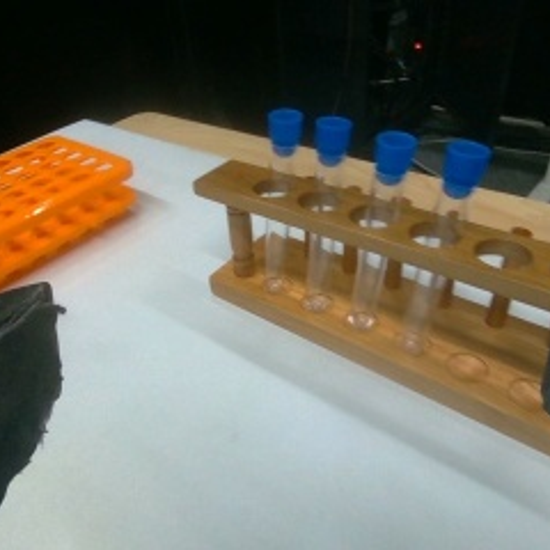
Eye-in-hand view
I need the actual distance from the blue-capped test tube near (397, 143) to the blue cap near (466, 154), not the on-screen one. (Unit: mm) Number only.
31

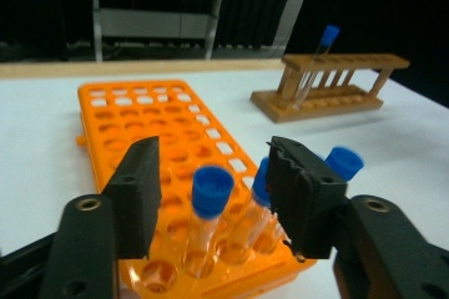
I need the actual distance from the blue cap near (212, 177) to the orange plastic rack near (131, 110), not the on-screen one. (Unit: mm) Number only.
174

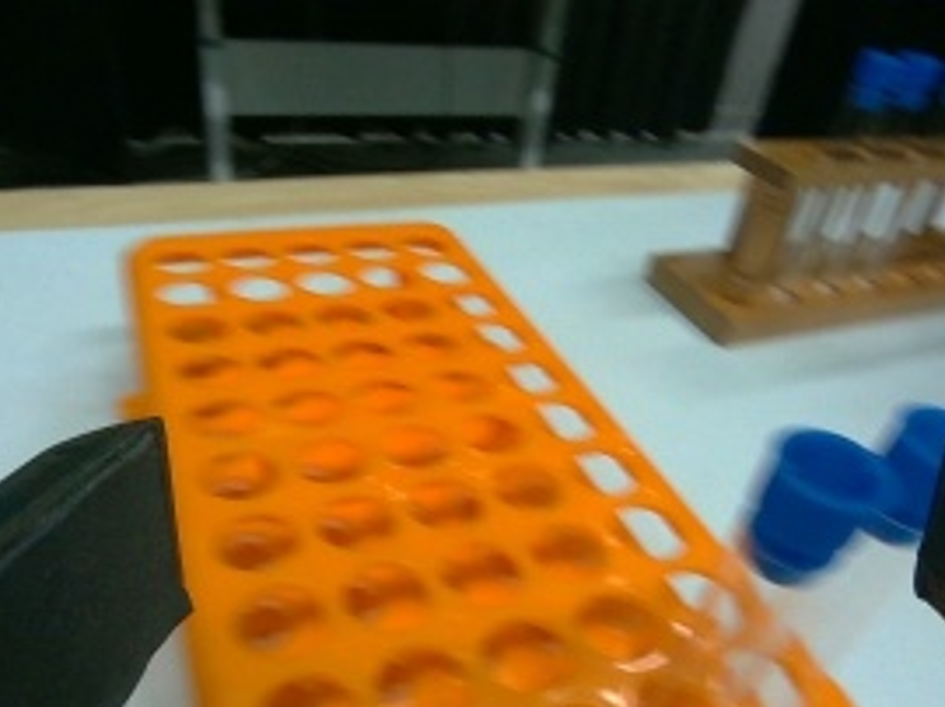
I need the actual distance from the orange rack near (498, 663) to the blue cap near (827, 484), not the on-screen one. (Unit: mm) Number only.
78

